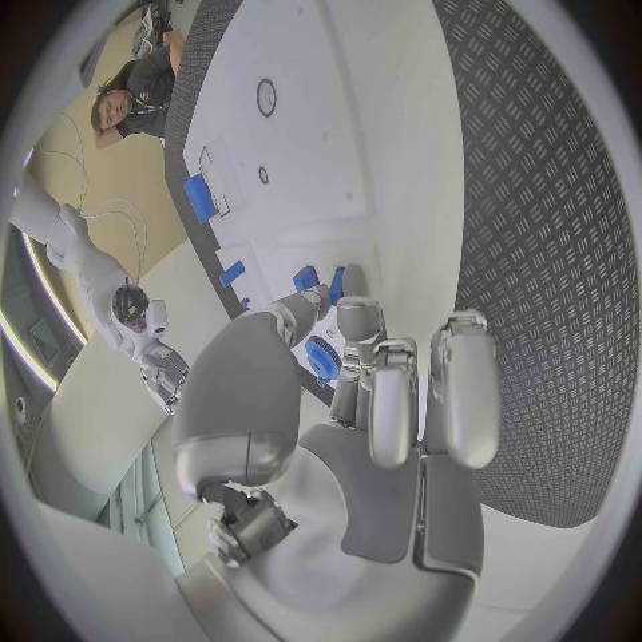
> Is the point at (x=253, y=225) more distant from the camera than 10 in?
No
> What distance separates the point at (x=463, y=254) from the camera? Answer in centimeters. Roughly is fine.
Somewhere near 8 cm.
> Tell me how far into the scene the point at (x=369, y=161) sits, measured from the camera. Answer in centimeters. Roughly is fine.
That's 8 cm.
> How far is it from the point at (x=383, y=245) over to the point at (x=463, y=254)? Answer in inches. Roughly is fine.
Roughly 2 in.
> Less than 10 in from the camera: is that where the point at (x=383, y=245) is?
Yes
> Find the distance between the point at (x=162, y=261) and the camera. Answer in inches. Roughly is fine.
53 in, roughly.
